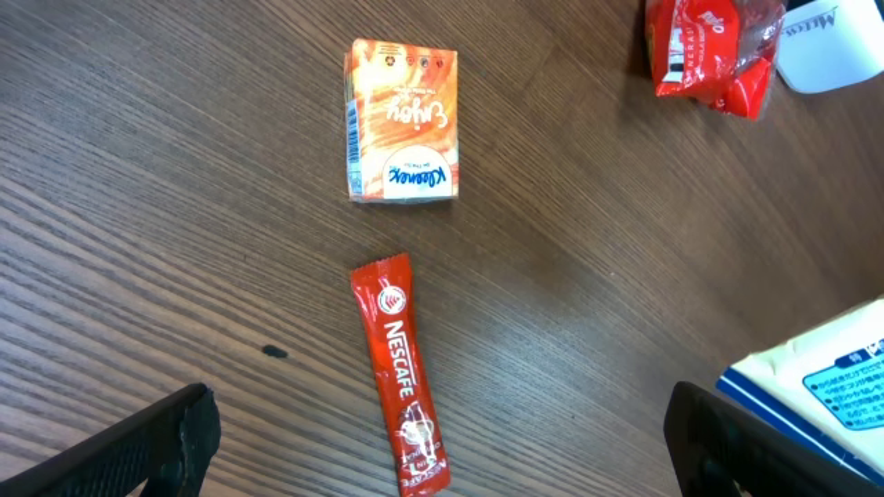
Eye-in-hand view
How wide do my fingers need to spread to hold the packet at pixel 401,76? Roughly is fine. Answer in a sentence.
The true width of the packet at pixel 401,76 is 5 cm.

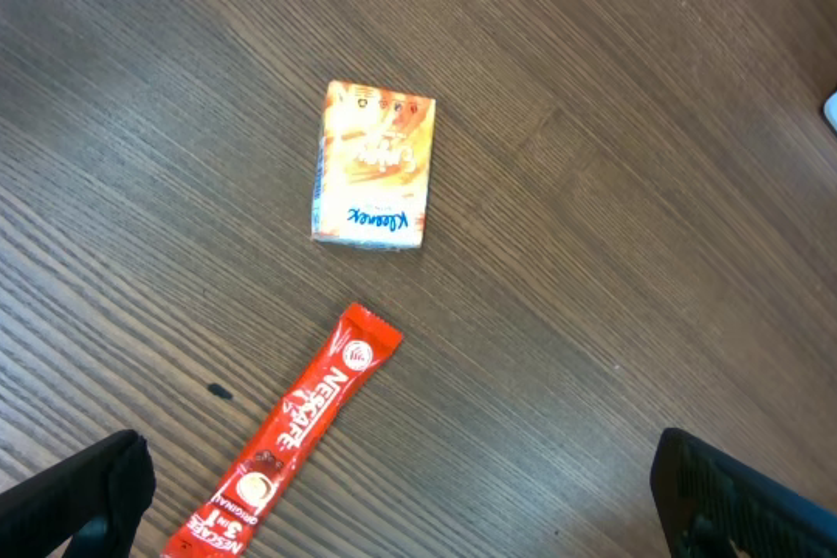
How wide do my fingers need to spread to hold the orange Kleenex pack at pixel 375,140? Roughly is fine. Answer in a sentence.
The true width of the orange Kleenex pack at pixel 375,140 is 5 cm.

